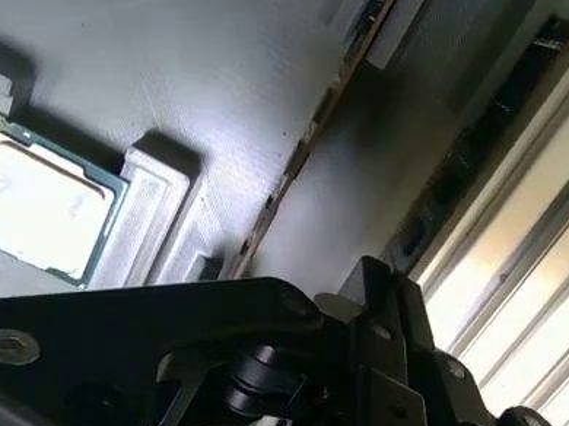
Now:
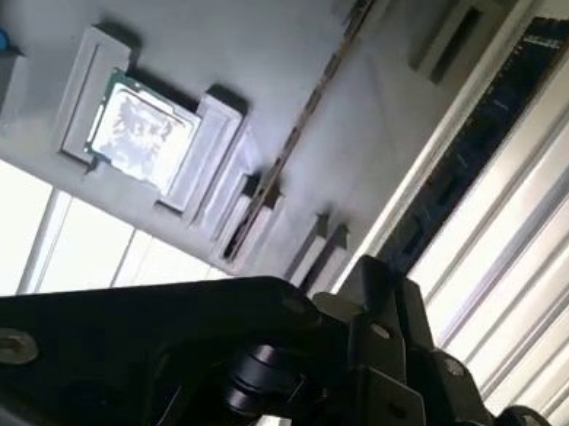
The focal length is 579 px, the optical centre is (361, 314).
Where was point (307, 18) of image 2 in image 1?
[287, 31]
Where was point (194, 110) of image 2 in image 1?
[117, 171]
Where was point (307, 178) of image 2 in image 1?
[290, 262]
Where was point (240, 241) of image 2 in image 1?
hidden
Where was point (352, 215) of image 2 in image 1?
hidden
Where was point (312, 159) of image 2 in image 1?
[298, 236]
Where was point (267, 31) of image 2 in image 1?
[226, 51]
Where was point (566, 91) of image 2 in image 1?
out of view
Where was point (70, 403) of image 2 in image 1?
on the gripper
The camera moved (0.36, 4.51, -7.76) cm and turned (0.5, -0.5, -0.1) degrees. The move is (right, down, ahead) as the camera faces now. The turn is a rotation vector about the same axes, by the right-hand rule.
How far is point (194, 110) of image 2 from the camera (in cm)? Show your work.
In image 1: (117, 171)
Lens distortion: small
Corrected for the turn = (117, 171) rotated by (-0.5, 0.5, 0.1) degrees = (124, 176)
Disparity in x = 124 - 194 = -70 px
Pixels from centre = 124 - 361 = -237 px
Depth = (focal length * move right - pixels from centre * move ahead) / disparity = (579 * 0.36 - (-237) * (-7.76)) / (-70) = (208.44 - 1839.12) / (-70) = -1630.68 / (-70) = 23.3 cm
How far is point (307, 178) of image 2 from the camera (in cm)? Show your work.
In image 1: (290, 262)
Lens distortion: small
Corrected for the turn = (290, 262) rotated by (-0.5, 0.5, 0.1) degrees = (295, 267)
Disparity in y = 267 - 178 = 89 px
Pixels from centre = 267 - 314 = -47 px
Depth = (focal length * move down - pixels from centre * move ahead) / disparity = (579 * 4.51 - (-47) * (-7.76)) / 89 = (2611.29 - 364.72) / 89 = 2246.57 / 89 = 25.2 cm
